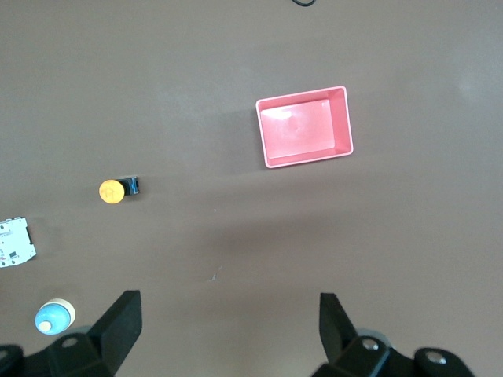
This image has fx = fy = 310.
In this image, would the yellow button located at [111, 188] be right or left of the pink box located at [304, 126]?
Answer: left
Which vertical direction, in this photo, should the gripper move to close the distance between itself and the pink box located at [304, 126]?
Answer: up
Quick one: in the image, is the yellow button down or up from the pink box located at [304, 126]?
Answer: down
